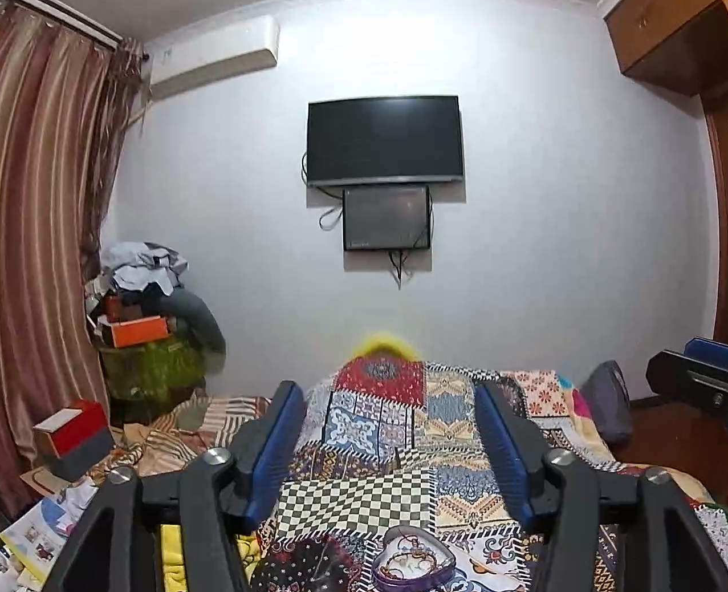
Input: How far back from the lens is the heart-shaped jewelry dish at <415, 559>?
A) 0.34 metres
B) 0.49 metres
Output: A)
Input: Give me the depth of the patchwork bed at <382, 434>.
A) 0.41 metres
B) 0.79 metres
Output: B)
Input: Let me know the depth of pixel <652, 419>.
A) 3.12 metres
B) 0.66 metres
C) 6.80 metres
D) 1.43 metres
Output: D)
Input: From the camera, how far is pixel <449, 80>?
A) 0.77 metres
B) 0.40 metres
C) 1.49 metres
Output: C)
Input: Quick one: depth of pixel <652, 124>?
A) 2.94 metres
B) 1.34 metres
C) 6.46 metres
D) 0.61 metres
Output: B)
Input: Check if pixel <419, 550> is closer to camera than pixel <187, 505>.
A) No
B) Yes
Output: A)
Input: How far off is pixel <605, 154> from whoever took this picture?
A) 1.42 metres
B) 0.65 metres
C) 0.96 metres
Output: A)
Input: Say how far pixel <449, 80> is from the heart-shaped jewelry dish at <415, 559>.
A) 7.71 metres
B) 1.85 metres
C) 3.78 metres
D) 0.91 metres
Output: B)
